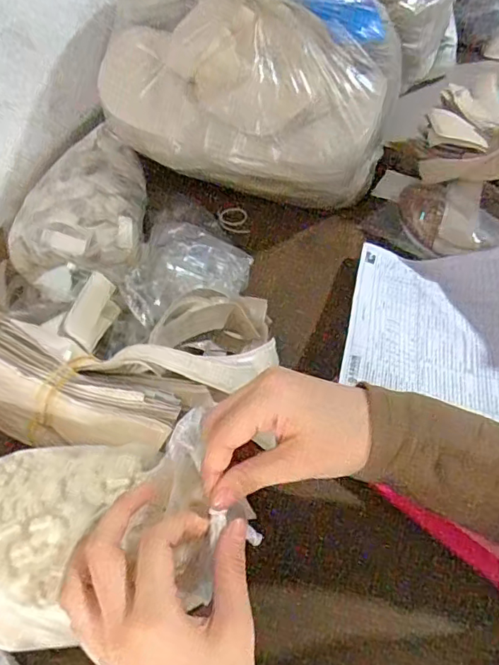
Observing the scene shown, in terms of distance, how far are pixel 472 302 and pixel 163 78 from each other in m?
0.368

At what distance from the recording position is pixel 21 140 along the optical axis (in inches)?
23.35

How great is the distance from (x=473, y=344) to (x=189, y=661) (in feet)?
1.114

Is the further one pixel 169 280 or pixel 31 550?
pixel 169 280

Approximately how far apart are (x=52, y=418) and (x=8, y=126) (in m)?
0.367

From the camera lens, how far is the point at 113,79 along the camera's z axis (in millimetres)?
513

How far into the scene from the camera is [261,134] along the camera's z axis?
0.479 metres

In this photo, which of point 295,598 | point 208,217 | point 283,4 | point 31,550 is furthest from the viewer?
point 208,217

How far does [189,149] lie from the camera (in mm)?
502

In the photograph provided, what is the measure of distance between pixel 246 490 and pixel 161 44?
42.4 centimetres

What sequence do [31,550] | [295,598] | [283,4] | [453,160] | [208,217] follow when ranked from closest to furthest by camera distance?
[31,550]
[295,598]
[283,4]
[453,160]
[208,217]

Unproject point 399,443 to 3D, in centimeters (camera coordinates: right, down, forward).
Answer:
(8.8, 6.5, 30.3)

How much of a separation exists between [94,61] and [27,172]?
0.150m

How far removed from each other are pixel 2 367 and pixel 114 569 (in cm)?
18.6

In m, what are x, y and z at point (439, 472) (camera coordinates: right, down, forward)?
(0.115, 0.084, 0.313)

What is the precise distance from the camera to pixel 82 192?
515 mm

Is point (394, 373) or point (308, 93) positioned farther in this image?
point (308, 93)

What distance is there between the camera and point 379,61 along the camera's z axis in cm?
49.1

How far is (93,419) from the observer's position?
14.28 inches

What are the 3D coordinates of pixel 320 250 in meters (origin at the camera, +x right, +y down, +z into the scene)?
(0.080, -0.092, 0.578)

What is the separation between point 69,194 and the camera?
517mm

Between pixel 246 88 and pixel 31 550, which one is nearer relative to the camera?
pixel 31 550

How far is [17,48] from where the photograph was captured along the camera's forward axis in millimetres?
542
